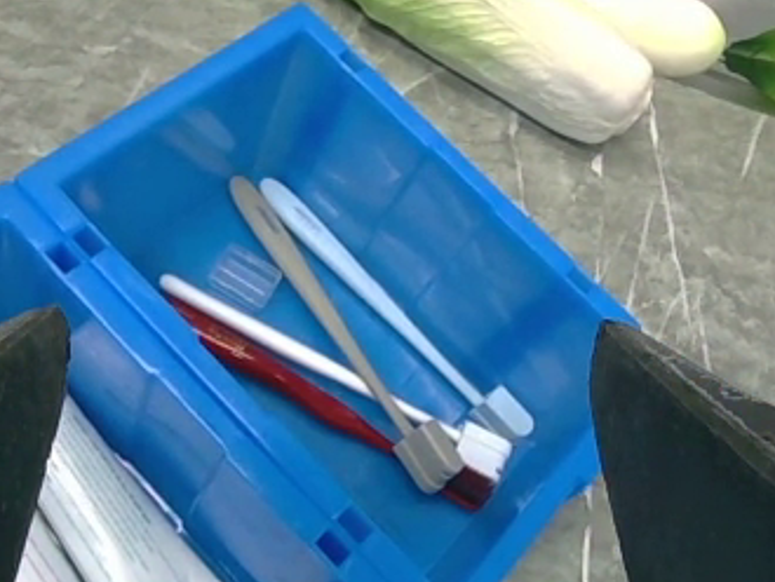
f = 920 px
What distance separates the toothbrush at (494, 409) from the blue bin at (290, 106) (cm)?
17.4
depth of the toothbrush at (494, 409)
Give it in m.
0.439
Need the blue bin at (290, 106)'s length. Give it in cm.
24.1
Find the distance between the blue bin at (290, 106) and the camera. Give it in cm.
43.6
